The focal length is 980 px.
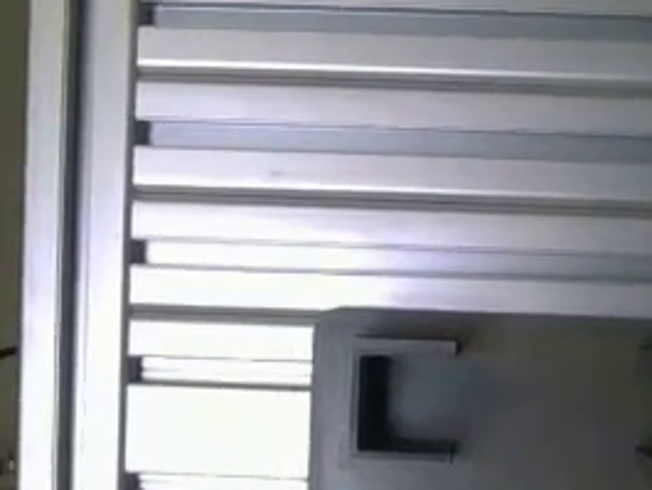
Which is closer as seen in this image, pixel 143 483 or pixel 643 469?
pixel 643 469

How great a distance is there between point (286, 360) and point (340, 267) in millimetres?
36

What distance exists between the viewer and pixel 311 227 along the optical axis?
0.332 meters

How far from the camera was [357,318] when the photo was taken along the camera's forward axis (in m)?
0.324

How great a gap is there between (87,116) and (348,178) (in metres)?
0.092

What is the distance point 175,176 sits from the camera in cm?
34.0

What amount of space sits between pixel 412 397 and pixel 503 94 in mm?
105

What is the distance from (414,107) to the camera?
0.331 metres

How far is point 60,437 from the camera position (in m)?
0.337

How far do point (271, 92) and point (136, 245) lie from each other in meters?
0.069

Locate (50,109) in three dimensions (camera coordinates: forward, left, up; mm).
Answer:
(345, 91, 44)

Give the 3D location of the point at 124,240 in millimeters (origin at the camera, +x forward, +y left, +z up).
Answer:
(340, 67, 1)

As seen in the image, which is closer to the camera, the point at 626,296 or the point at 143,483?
the point at 626,296

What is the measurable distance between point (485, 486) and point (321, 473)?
5.4cm

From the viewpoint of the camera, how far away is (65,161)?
1.128 feet

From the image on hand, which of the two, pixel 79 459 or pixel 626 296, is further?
pixel 79 459

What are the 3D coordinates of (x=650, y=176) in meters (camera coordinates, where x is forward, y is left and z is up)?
(0.318, -0.108, 0.023)

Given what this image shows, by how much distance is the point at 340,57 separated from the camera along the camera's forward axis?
336 mm

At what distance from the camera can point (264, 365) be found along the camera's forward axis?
33.2 cm

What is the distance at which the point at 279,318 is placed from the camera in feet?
1.088

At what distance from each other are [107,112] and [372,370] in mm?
125
